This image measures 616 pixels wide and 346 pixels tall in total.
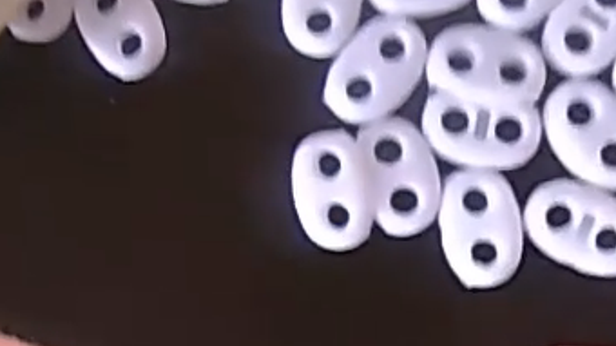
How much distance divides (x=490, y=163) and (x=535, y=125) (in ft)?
0.037

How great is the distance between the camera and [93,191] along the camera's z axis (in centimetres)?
24.8

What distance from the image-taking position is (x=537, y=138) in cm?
19.7

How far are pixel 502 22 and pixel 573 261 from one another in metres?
0.048

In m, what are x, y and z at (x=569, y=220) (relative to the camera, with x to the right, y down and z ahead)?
(0.050, 0.009, 0.197)

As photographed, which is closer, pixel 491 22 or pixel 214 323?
pixel 491 22

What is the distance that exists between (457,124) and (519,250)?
0.027 m

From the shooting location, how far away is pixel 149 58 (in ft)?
0.668

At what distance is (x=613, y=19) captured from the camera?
195 mm

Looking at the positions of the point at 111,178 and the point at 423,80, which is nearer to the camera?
the point at 423,80

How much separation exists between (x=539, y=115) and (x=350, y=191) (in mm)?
39

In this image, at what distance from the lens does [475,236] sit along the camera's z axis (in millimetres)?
198

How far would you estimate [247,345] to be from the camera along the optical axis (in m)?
0.272

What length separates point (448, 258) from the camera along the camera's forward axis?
0.198 metres

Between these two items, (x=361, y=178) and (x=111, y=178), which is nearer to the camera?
(x=361, y=178)

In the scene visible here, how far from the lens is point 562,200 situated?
196mm

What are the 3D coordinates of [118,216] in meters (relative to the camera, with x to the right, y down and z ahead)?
(-0.047, 0.011, 0.252)

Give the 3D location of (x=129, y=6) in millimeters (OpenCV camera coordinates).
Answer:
(-35, -33, 201)

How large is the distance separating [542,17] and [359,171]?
1.81 inches

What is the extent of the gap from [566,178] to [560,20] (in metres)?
0.030

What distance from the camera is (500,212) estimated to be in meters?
0.197
